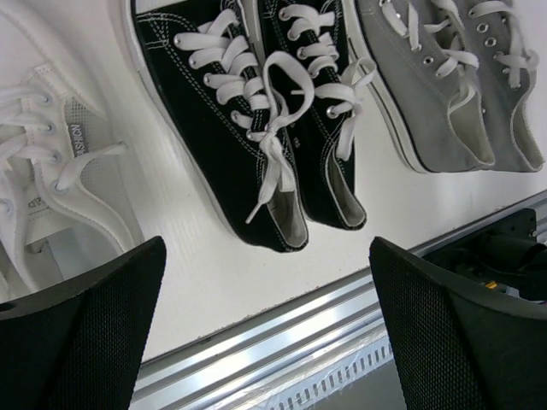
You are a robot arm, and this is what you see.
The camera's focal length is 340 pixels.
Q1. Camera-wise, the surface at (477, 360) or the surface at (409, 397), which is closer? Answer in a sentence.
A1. For the surface at (477, 360) versus the surface at (409, 397), closer to the camera is the surface at (477, 360).

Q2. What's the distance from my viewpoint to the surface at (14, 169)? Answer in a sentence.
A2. Measured from the camera, the surface at (14, 169) is 19 cm away.

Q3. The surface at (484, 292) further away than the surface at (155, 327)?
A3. No.

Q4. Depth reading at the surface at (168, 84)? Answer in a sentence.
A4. The range from the camera to the surface at (168, 84) is 25 cm.

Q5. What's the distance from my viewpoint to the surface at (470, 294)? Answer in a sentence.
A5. The distance between the lens and the surface at (470, 294) is 9 cm.

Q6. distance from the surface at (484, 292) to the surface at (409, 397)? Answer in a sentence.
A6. Measured point to point, the surface at (484, 292) and the surface at (409, 397) are 5 cm apart.

